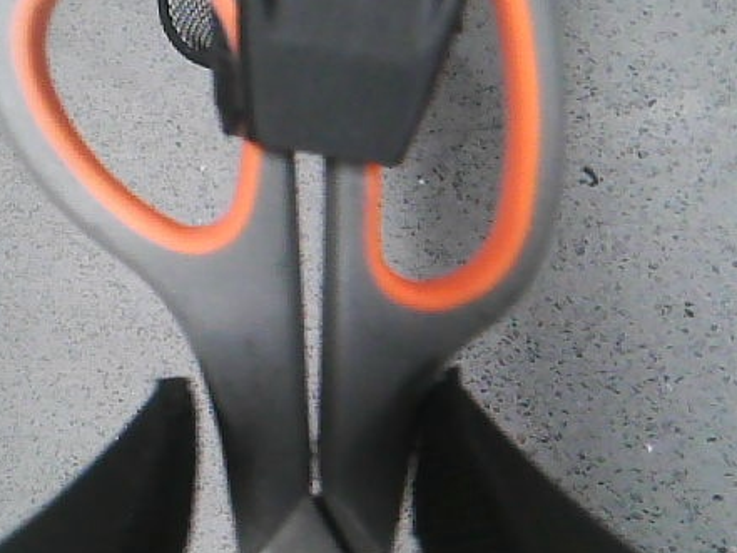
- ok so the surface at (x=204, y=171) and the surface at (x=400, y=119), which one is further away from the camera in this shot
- The surface at (x=204, y=171) is the more distant one.
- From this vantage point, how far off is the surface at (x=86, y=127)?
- That's 48.7 cm.
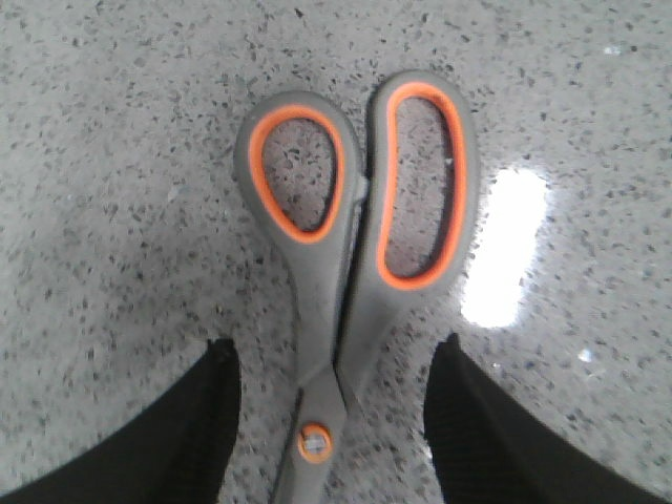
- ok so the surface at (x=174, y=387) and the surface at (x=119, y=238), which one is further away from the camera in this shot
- The surface at (x=119, y=238) is the more distant one.
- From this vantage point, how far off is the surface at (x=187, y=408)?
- That's 8.3 cm.
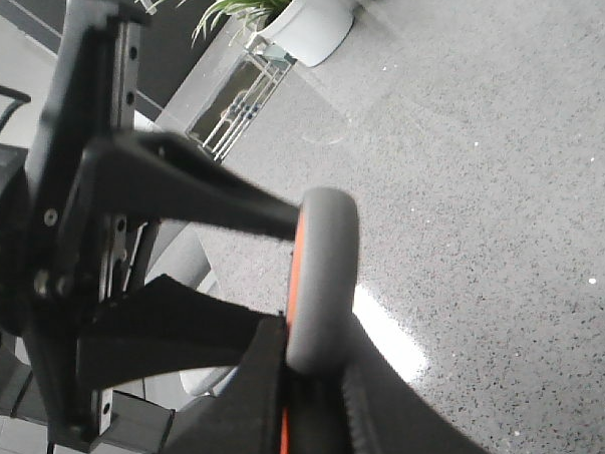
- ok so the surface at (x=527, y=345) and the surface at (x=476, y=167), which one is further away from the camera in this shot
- The surface at (x=476, y=167) is the more distant one.
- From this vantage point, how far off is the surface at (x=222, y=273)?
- That's 83.2 cm.
